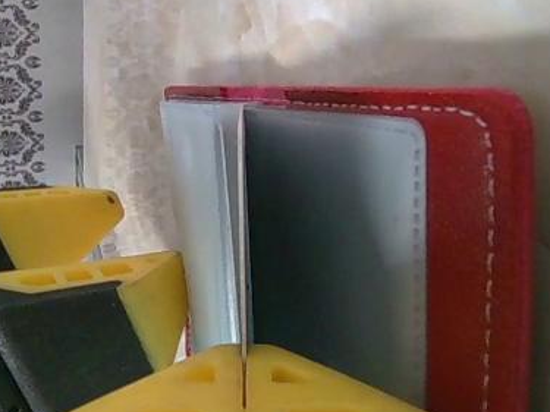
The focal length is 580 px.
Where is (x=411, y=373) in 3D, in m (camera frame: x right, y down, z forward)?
(0.019, 0.023, 0.085)

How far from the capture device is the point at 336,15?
110 mm

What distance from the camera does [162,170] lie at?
256 mm

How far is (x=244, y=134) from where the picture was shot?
11.9 centimetres

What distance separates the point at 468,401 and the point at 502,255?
20 millimetres

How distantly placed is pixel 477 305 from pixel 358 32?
0.055 m

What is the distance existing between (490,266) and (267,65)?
87mm

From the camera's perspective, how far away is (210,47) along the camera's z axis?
179 millimetres

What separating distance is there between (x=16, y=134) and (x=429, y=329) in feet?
1.922

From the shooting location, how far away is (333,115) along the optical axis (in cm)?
9.1

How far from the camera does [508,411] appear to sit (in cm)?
7.0

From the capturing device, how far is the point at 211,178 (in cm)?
14.1

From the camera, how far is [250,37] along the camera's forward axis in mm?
150

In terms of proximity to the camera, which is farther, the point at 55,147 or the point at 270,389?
the point at 55,147

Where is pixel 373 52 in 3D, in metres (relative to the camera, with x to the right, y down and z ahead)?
(0.017, -0.027, 0.100)

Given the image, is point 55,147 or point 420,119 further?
point 55,147

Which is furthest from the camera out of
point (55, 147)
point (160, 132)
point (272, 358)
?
point (55, 147)

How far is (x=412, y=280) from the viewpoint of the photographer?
8.1cm

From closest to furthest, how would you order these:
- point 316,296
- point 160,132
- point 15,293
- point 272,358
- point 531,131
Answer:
point 531,131, point 272,358, point 316,296, point 15,293, point 160,132

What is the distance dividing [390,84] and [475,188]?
0.113ft

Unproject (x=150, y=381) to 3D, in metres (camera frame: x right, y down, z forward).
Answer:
(-0.017, 0.024, 0.079)

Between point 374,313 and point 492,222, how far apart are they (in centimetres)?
2.9

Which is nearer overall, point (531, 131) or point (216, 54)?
point (531, 131)
